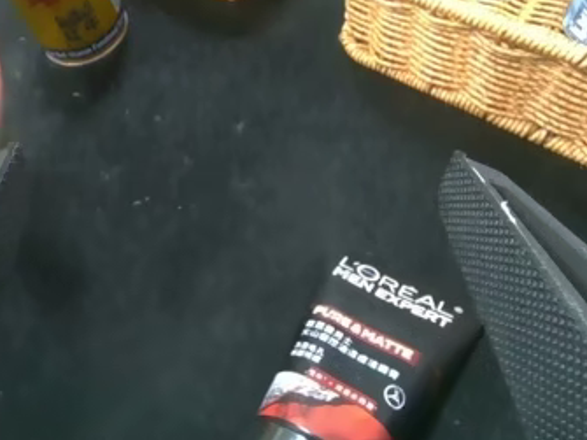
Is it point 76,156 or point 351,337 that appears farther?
point 76,156

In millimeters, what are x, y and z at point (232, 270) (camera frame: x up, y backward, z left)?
(-26, -297, 33)

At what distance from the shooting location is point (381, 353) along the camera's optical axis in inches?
9.84

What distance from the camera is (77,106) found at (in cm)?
36.2

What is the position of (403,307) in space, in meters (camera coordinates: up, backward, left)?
(-0.039, -0.271, -0.048)

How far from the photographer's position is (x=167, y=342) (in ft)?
0.93

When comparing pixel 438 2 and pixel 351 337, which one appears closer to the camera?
pixel 351 337

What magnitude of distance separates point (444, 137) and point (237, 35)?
0.487ft

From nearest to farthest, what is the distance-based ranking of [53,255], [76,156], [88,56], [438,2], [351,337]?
1. [351,337]
2. [438,2]
3. [53,255]
4. [76,156]
5. [88,56]

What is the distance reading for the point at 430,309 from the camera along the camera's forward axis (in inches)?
10.75

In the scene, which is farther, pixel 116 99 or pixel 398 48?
pixel 116 99

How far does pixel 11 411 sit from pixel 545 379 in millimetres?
260

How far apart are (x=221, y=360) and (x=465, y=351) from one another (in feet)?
0.36

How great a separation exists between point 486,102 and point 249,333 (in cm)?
17.0

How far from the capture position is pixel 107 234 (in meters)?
0.31

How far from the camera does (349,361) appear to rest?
0.24 m

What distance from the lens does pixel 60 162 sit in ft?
1.12

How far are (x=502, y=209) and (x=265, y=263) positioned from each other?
0.641 feet

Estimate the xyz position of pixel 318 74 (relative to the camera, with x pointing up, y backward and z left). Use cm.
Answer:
(8.8, -35.1, -1.4)

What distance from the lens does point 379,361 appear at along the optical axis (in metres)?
0.25

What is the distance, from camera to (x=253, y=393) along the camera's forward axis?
26.9 cm

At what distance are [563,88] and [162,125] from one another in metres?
0.21

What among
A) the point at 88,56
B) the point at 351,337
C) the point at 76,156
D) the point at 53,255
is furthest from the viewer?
the point at 88,56
